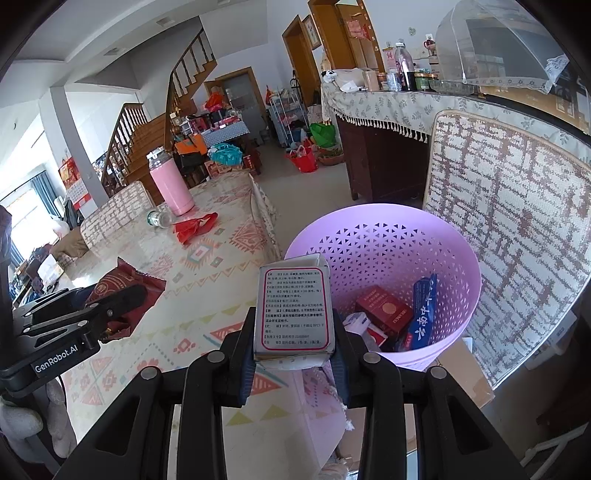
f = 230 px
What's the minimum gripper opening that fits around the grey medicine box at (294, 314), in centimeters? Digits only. 3.4
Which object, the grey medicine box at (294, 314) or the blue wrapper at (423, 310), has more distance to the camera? blue wrapper
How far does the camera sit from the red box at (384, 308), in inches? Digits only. 12.9
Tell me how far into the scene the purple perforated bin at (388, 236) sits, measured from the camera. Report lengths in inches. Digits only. 12.1
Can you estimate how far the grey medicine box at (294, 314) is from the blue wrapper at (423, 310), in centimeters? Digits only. 23.2
